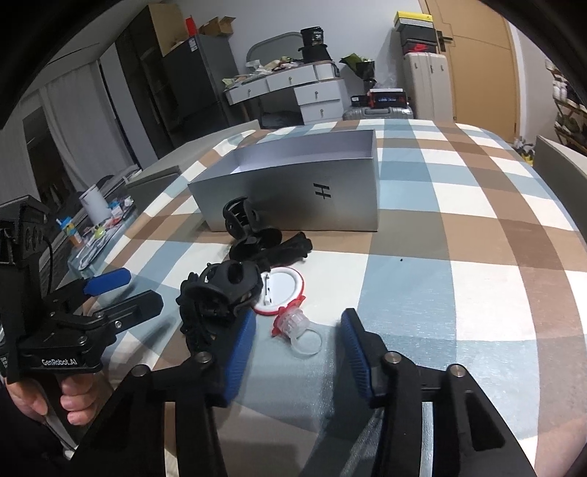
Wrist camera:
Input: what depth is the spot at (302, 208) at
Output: 18.7 centimeters
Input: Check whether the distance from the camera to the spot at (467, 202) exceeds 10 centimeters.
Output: yes
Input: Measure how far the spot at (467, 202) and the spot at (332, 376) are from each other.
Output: 20.6 centimeters
